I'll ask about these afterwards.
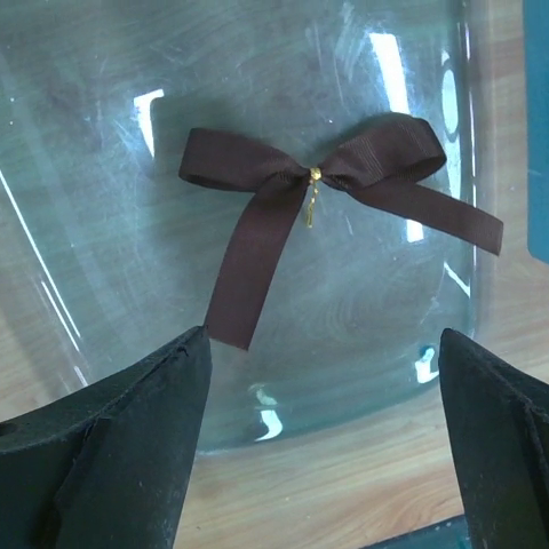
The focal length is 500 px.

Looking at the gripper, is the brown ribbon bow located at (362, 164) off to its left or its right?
The brown ribbon bow located at (362, 164) lies to the gripper's right.
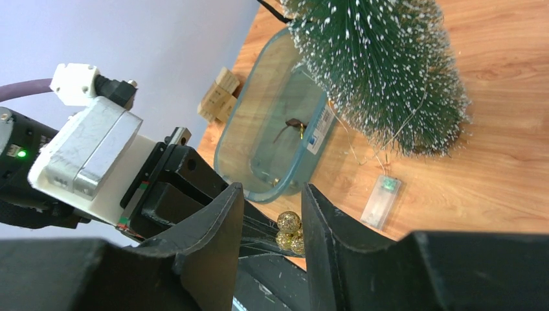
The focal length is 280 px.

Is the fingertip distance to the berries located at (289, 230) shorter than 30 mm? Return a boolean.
False
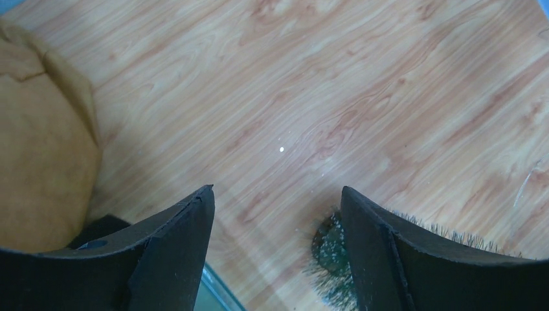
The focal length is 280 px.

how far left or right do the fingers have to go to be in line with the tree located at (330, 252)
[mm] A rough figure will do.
The left/right gap between the gripper fingers and the tree located at (330, 252) measures 68 mm to the right.
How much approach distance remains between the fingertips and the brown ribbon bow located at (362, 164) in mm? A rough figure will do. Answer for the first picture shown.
Moving straight along its axis, the tool tip reaches the level of the brown ribbon bow located at (362, 164) after 77 mm.
